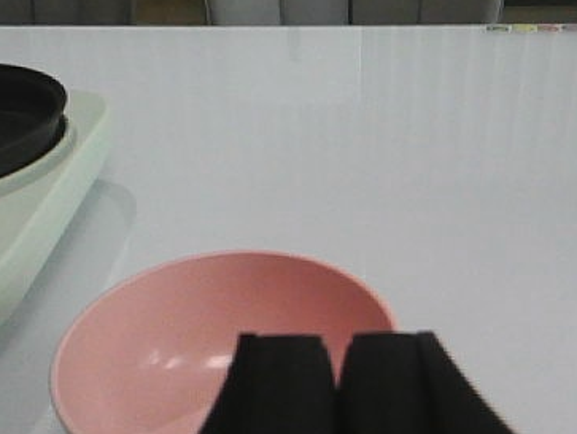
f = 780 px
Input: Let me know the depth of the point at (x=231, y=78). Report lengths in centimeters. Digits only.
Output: 74.7
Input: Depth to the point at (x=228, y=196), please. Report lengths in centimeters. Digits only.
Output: 54.2
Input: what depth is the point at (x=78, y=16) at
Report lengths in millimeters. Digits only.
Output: 1555
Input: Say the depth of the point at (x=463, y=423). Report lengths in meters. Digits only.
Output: 0.089
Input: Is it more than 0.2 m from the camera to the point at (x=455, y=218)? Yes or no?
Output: yes
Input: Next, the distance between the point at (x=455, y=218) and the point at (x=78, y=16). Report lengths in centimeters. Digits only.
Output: 123.5
